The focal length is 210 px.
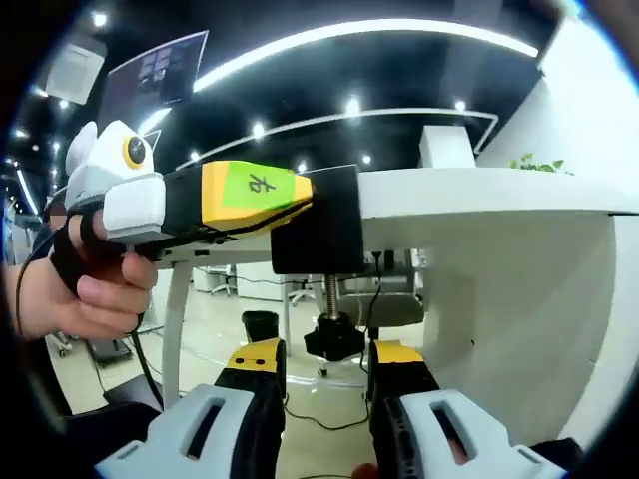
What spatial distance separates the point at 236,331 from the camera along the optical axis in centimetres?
178.5

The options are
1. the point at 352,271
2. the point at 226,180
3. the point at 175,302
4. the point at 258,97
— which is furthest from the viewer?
the point at 258,97

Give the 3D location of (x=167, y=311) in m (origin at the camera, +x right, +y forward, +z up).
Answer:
(-0.467, 0.448, -0.208)

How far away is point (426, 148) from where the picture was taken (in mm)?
2961

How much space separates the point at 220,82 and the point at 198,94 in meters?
0.426

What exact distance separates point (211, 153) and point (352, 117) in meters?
2.870

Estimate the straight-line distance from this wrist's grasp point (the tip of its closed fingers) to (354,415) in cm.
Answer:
94.8

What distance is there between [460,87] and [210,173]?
3642mm

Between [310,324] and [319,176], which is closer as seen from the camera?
[319,176]

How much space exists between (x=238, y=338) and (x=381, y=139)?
3892 mm

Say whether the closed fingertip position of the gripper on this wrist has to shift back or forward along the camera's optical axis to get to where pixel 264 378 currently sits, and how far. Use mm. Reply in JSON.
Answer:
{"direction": "back", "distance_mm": 61}

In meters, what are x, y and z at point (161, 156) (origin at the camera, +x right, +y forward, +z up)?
(-3.704, 3.266, 1.847)

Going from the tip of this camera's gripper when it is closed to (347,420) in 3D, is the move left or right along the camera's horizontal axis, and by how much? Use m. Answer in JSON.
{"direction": "right", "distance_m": 0.071}

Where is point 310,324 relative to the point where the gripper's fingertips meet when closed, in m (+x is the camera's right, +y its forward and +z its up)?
(-0.213, 1.947, -0.833)

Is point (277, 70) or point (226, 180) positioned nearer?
point (226, 180)

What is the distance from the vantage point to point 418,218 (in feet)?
0.331

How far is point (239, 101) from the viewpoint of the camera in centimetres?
246.2

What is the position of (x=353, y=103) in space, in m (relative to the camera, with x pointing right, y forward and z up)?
(0.381, 2.758, 2.117)

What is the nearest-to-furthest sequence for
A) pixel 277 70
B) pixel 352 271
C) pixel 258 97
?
pixel 352 271 < pixel 277 70 < pixel 258 97

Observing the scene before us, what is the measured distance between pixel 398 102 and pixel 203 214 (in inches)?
140.13

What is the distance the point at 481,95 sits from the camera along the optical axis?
2.086m

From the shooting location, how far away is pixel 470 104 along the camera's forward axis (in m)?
2.364

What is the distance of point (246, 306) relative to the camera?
8.844 ft

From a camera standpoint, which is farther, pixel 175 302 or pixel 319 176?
pixel 175 302

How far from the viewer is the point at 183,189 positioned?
6.6 centimetres

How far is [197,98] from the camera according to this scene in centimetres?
214.4

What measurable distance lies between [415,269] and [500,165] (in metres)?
3.207
